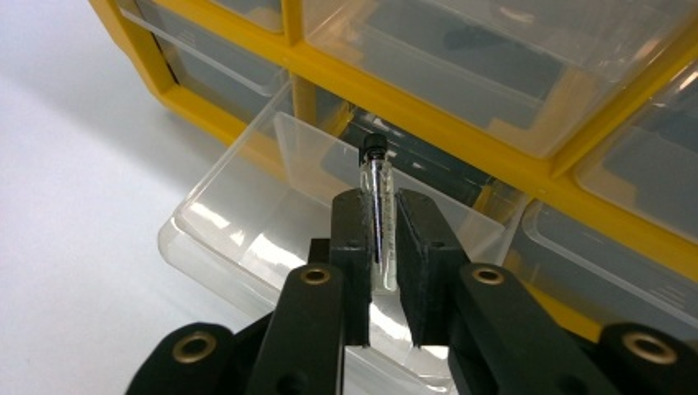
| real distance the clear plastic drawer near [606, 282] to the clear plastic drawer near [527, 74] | 11.7 cm |
